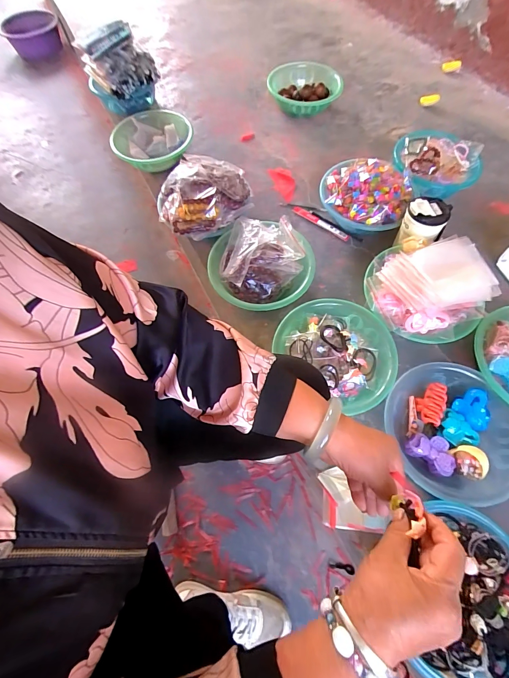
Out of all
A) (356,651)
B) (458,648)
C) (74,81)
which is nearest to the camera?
(356,651)

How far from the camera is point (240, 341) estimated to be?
34.4 centimetres

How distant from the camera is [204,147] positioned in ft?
3.465

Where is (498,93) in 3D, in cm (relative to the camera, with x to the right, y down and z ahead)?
(83.9, -84.5, 108.2)

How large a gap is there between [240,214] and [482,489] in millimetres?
748

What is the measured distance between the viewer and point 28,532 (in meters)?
0.193

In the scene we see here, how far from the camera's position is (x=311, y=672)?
224 mm

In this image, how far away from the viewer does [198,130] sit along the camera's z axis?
3.553ft

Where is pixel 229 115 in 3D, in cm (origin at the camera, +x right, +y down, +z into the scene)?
(-9.3, -82.8, 116.4)

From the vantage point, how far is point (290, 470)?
0.758 metres

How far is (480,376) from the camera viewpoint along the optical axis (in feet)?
1.948

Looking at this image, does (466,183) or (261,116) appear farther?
(261,116)

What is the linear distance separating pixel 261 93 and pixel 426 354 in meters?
1.099

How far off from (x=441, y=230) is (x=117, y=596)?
80.1 cm

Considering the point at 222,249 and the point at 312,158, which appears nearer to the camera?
the point at 222,249

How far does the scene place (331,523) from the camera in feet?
1.792

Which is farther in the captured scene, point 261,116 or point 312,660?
point 261,116

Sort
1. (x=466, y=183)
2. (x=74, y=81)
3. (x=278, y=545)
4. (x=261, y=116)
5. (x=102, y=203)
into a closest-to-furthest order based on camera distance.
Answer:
(x=278, y=545), (x=466, y=183), (x=261, y=116), (x=102, y=203), (x=74, y=81)

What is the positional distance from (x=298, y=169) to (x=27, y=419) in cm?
98.9

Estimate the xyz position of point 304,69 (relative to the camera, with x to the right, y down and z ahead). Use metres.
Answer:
(0.167, -0.893, 1.039)

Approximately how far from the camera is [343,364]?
0.644 meters

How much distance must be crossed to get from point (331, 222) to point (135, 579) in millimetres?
834

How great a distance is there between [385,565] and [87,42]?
1484 mm
